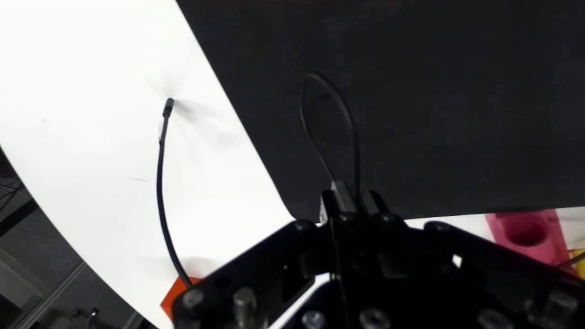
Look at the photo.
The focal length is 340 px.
Please tell me whether the pink holder near (525, 233) or the spot at (45, 88) is farther from the camera.
The spot at (45, 88)

Please tell me whether the spot at (563, 170) or the spot at (21, 28) is farther from the camera.
The spot at (21, 28)

Please tell me whether the spot at (99, 60) or the spot at (479, 23) is farther from the camera.
The spot at (99, 60)

